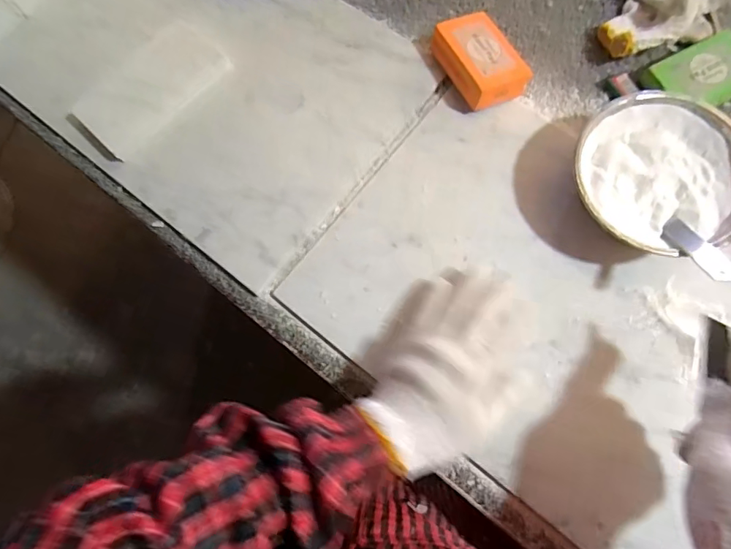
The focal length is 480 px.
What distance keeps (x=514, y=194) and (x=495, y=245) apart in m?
0.06

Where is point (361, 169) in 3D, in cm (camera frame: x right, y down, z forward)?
(-0.4, -10.3, 47.2)

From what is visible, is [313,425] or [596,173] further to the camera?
[596,173]

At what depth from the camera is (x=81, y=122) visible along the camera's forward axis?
493 mm

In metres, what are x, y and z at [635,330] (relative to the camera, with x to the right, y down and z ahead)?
(0.236, 0.049, 0.422)

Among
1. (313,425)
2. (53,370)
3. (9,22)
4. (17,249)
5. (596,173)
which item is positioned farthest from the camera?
(17,249)

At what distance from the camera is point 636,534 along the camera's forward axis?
381 millimetres

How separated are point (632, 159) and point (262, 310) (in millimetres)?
360

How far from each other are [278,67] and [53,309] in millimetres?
1225

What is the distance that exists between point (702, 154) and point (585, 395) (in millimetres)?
240

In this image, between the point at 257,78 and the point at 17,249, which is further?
the point at 17,249

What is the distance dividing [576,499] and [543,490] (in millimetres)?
26

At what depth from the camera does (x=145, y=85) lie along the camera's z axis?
0.49 metres

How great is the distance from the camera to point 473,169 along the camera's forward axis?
0.47m

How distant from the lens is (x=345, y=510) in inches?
11.59

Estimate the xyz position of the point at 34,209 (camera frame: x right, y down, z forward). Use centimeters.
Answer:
(-98.4, -19.4, 142.5)

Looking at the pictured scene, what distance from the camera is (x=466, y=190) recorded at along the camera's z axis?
46.1 centimetres

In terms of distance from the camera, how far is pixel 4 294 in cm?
135.8

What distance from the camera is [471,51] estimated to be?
18.35 inches

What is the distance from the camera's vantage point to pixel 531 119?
0.49 m

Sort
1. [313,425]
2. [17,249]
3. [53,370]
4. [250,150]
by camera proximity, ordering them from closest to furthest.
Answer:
[313,425] < [250,150] < [53,370] < [17,249]

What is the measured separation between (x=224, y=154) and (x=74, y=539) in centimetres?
34.6

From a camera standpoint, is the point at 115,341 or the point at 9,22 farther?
the point at 115,341
